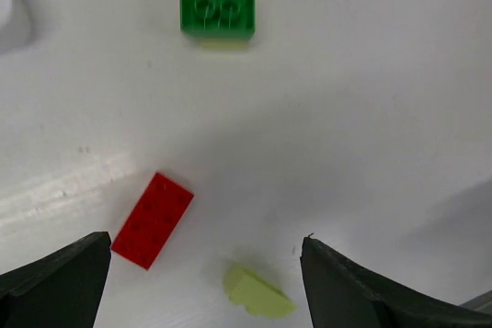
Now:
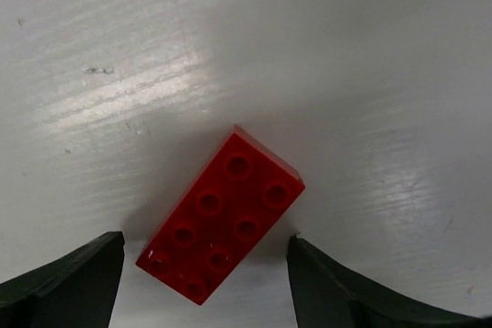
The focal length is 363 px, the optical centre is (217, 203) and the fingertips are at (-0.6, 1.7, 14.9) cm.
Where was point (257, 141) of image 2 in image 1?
[169, 179]
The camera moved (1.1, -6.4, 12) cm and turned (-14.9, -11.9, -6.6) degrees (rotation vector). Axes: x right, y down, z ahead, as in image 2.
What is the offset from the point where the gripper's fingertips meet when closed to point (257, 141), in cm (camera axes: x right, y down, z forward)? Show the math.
In image 1: (169, 179)
Lens distortion: small
With the camera's turn undone = (169, 179) rotated by (14.9, 11.9, 6.6) degrees = (253, 79)
Parallax in y = 79 - 141 = -62 px
Pixels from centre = 79 - 203 = -124 px
Depth = (focal length * move down - pixels from centre * move ahead) / parallax = (363 * (-6.4) - (-124) * 12) / (-62) = (-2323.2 - (-1488)) / (-62) = -835.2 / (-62) = 13.5 cm
Right of the camera = (x - centre x) * depth / focal length = (257 - 217) * 13.5 / 363 = 1.5 cm
Down from the camera = (y - centre y) * depth / focal length = (141 - 203) * 13.5 / 363 = -2.3 cm
From the fingertips = (right, down, depth) - fingertips = (1.5, -2.3, 13.5) - (-0.6, 1.7, 14.9) = (2.1, -4.0, -1.4) cm
Between the fingers? no
